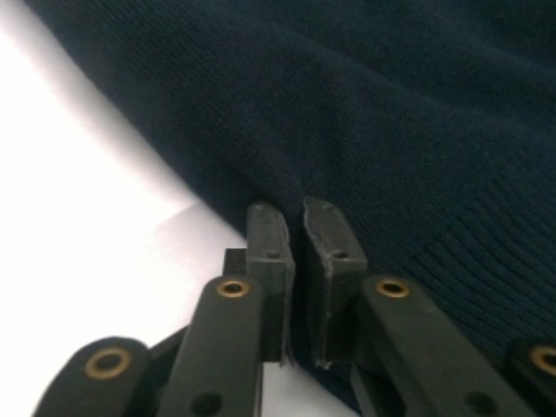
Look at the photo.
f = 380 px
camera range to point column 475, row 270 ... 4 inches
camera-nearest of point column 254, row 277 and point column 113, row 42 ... Point column 254, row 277
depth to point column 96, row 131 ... 5 inches
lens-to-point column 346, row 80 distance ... 5 inches
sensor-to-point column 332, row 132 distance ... 5 inches
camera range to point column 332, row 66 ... 5 inches
